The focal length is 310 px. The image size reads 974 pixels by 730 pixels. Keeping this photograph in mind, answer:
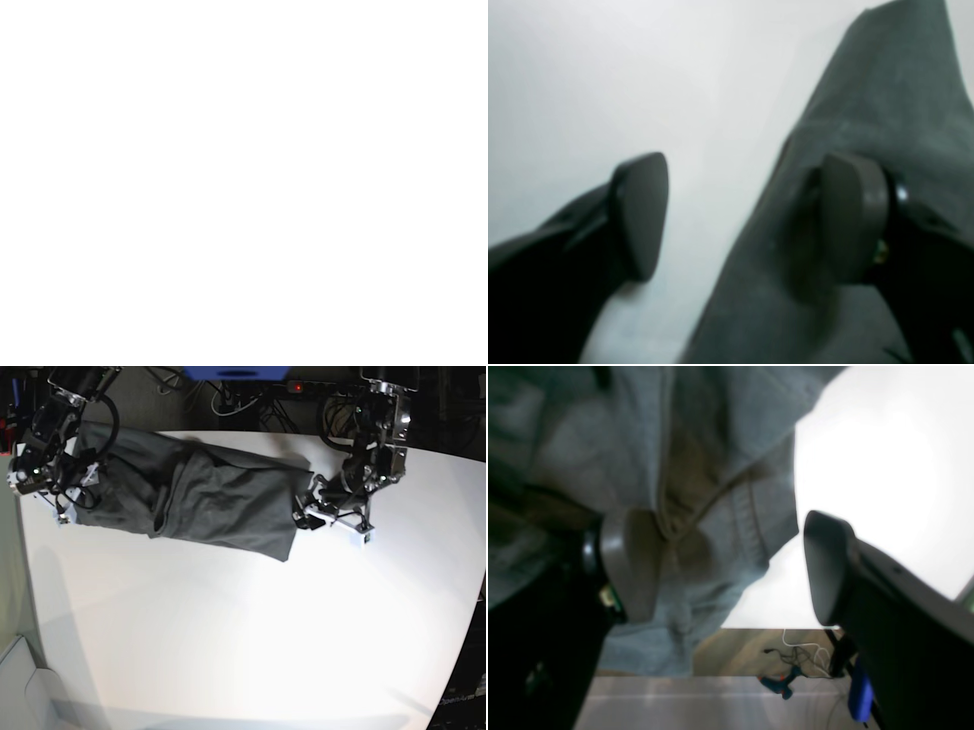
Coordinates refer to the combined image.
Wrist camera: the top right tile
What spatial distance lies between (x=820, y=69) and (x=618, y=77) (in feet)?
0.28

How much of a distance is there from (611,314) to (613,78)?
0.280 feet

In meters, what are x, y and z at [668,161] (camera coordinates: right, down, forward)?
(-0.024, -0.008, 0.121)

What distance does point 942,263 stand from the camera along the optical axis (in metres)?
0.07

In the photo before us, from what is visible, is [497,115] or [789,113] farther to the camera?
[789,113]

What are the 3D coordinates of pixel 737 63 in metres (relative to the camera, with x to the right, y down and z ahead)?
(0.003, -0.048, 0.127)

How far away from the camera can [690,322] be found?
12.9cm

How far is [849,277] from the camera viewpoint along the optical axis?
0.09 metres

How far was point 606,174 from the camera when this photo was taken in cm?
11.3

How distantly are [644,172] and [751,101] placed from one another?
63 millimetres

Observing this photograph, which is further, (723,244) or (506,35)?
(723,244)

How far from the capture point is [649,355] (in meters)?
0.12

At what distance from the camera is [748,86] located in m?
0.13

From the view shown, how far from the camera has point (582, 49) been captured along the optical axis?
106 mm

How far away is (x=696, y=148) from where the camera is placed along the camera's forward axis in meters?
0.12

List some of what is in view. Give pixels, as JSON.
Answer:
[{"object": "grey cloth", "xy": [891, 124]}]

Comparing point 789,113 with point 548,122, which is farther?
point 789,113

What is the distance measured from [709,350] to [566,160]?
3.48 inches
